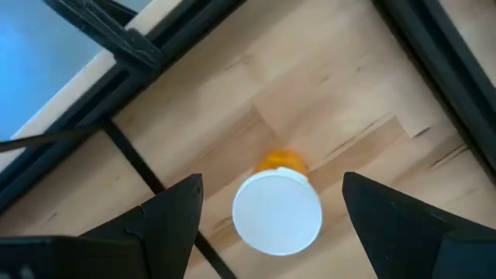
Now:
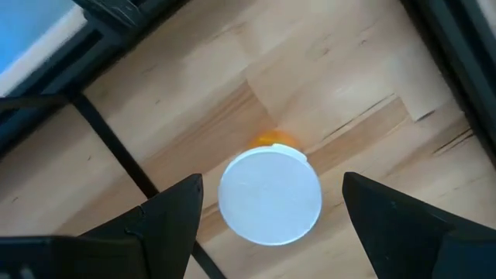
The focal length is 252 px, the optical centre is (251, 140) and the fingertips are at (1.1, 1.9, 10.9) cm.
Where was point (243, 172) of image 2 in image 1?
[254, 192]
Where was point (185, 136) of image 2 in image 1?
[202, 156]
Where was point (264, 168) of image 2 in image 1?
[271, 189]
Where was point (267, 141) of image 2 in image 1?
[275, 160]
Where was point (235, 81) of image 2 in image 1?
[244, 107]
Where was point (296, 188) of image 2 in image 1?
[299, 206]
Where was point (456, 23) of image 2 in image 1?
[441, 53]
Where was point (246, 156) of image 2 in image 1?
[256, 178]
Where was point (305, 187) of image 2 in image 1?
[307, 205]
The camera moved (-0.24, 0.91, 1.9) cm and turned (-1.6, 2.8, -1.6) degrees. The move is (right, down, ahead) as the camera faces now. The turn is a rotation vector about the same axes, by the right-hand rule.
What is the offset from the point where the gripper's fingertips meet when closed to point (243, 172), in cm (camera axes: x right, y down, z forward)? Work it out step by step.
In image 1: (254, 192)
Lens distortion: small
Without the rotation = (254, 192) rotated by (1.6, -2.8, 1.6) degrees = (240, 185)
Shift in y = 185 - 172 = 13 px
Pixels from centre = 185 - 140 = 45 px
Depth = (focal length × move down - pixels from centre × move ahead) / shift = (252 × 0.91 - 45 × 1.9) / 13 = (229.32 - 85.5) / 13 = 143.82 / 13 = 11.1 cm
Right of the camera = (x - centre x) × depth / focal length = (243 - 251) × 11.1 / 252 = -0.4 cm
Down from the camera = (y - centre y) × depth / focal length = (172 - 140) × 11.1 / 252 = 1.4 cm
Offset = (right, down, depth) - fingertips = (-0.4, 1.4, 11.1) - (1.1, 1.9, 10.9) = (-1.5, -0.5, 0.2) cm
Would closing now pinch that exact spot? yes
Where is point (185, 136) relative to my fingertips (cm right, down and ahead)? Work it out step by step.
In image 1: (202, 156)
Lens distortion: small, but the shift is too small to rely on once the turn is undone
Depth ≈ 17.9 cm
Right of the camera = (x - centre x) × depth / focal length = (185 - 251) × 17.9 / 252 = -4.7 cm
Down from the camera = (y - centre y) × depth / focal length = (136 - 140) × 17.9 / 252 = -0.3 cm
Offset = (right, down, depth) - fingertips = (-4.7, -0.3, 17.9) - (1.1, 1.9, 10.9) = (-5.8, -2.2, 7.0) cm
Would closing now pinch that exact spot? no
